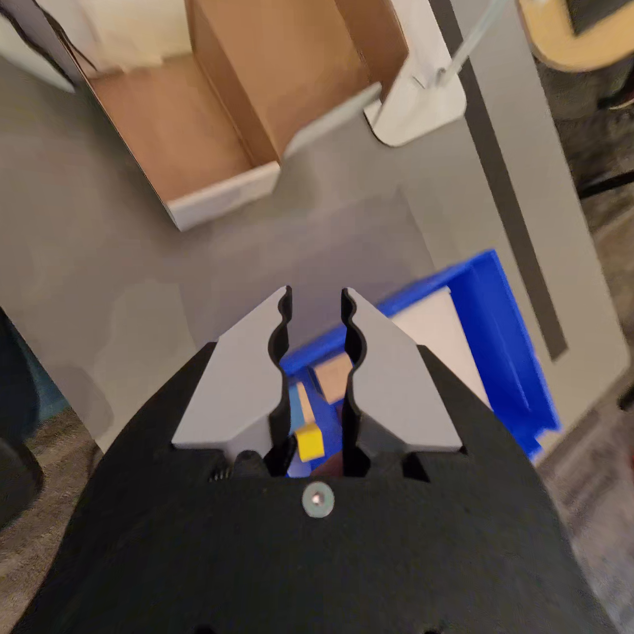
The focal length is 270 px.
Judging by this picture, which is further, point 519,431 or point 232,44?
point 519,431

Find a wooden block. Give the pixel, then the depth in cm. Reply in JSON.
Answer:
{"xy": [331, 380], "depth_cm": 26.9}

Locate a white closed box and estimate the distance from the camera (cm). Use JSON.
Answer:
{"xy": [432, 329], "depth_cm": 29.1}

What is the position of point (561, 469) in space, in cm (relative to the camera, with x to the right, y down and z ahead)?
(135.0, 84.3, 146.9)

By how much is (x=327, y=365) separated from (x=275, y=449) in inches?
3.85

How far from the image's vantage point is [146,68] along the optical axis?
0.255 meters

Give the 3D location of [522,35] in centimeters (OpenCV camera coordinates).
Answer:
(32.3, -44.2, 41.7)

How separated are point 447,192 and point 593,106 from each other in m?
2.176

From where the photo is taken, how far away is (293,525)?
0.046m

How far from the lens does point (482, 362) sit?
1.094 ft

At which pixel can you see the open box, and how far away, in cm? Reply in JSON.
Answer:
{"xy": [178, 137], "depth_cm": 26.4}

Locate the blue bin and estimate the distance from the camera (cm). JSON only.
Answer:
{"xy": [497, 343], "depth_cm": 30.2}

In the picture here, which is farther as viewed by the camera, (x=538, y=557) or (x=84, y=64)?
(x=84, y=64)

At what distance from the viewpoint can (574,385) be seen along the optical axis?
453 millimetres

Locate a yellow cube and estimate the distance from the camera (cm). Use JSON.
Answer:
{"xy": [309, 446], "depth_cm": 27.5}

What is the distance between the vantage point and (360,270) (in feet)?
1.075

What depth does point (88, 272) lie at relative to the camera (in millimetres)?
240

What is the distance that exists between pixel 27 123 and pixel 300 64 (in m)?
0.238

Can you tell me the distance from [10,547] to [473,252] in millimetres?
1376

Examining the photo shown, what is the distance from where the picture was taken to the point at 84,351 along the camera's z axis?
239 mm

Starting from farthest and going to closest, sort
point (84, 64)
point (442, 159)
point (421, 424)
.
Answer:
point (442, 159) > point (84, 64) > point (421, 424)

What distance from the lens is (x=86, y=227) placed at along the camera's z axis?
0.786ft
